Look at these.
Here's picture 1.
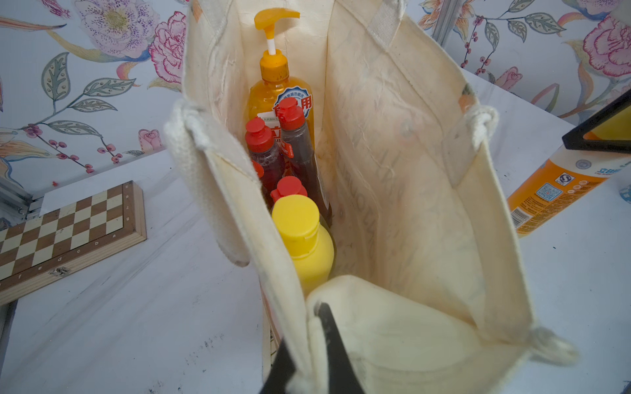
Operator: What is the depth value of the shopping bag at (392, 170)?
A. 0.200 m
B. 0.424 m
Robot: A
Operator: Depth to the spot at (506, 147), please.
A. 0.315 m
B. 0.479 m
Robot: B
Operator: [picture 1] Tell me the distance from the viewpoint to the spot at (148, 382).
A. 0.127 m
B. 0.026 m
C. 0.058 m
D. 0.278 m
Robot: D
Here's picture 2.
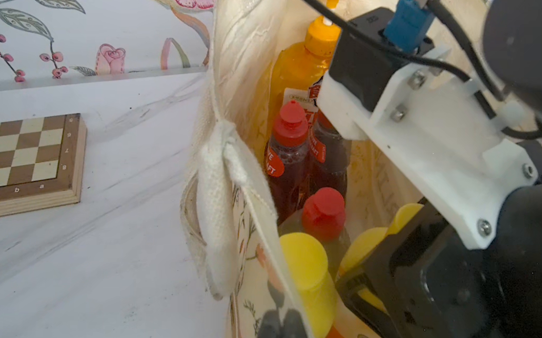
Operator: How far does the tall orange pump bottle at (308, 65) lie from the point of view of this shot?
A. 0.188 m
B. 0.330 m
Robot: B
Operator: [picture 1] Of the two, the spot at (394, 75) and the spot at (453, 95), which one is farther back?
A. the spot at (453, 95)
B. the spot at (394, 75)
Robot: B
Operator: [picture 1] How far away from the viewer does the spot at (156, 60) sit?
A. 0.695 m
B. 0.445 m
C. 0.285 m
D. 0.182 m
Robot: B
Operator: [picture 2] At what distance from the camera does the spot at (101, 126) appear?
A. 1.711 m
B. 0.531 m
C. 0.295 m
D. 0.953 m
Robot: B
